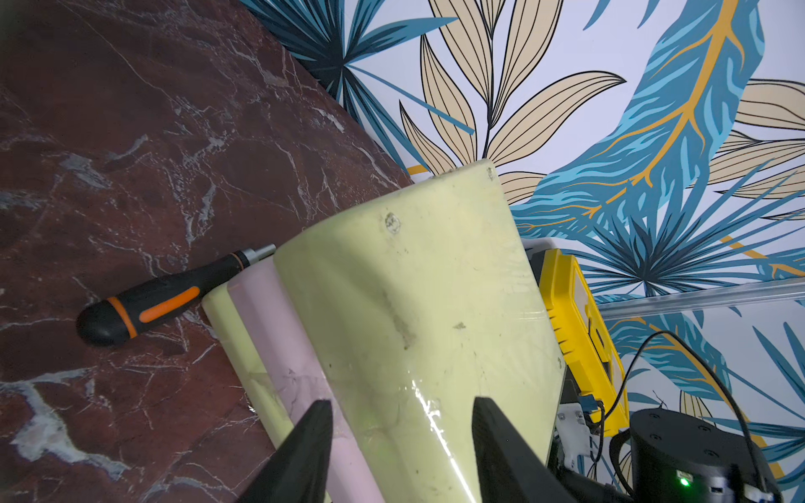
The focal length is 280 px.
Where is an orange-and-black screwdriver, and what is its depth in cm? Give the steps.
Location: (130, 313)
Opposite edges: (170, 275), (185, 309)
Size in the image = √((185 − 170)² + (309 − 275)²) = 37 px
Physical size ≈ 2.9 cm
Distance from the camera = focal length × physical size / size in the image = 280 × 2.9 / 37 = 21.9 cm
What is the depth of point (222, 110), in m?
0.323
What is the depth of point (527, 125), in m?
0.445
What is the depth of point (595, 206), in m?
0.548
